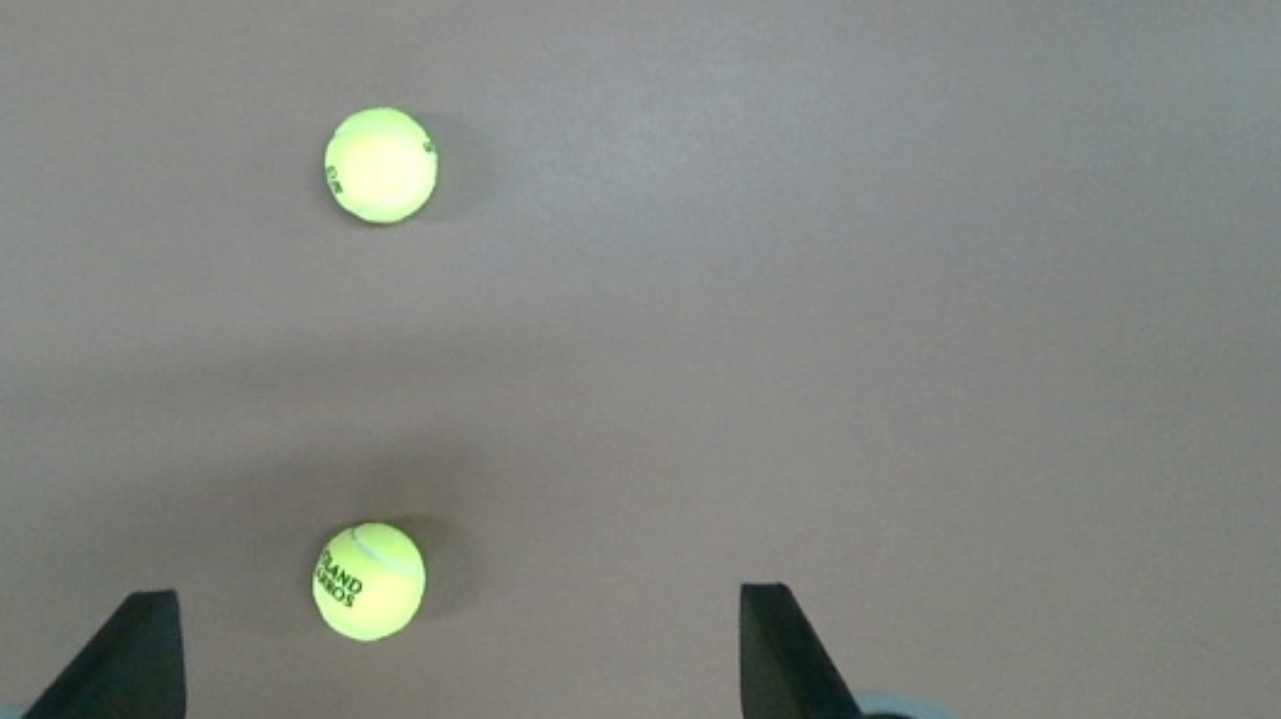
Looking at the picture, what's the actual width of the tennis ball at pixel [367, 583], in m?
0.065 m
